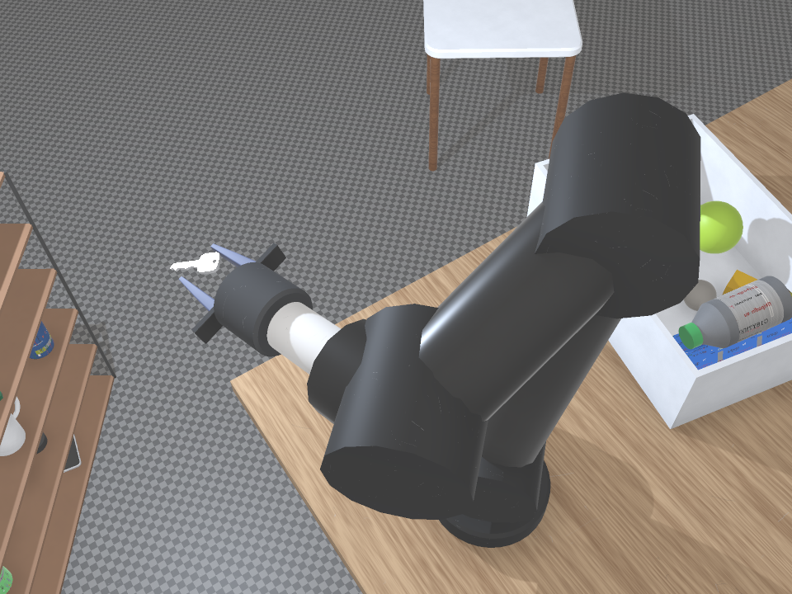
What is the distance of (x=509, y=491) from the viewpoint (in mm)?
837

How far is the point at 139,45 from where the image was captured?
3090 millimetres

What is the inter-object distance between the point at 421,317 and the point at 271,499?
1.505 metres

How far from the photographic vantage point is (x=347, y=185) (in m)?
2.621

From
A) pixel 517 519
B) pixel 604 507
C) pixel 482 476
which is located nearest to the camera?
pixel 482 476

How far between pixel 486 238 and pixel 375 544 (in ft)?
5.323

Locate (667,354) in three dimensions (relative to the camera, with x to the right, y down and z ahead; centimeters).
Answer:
(32.0, 6.8, 97.6)

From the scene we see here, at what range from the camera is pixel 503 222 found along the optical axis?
8.241 feet

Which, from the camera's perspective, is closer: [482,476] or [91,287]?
[482,476]

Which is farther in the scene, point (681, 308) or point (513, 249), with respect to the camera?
point (681, 308)

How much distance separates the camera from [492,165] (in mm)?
2664

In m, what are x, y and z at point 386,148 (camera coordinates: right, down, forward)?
(-0.031, -0.490, 2.723)

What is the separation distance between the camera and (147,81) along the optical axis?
9.711ft

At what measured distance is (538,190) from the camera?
1168 mm

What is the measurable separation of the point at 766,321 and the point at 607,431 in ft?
0.757

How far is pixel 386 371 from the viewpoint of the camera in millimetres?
560

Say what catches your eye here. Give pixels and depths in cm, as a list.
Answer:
- ball (700, 294): 110.2 cm
- bottle (739, 314): 98.4 cm

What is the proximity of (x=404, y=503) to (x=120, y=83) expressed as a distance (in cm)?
272.4
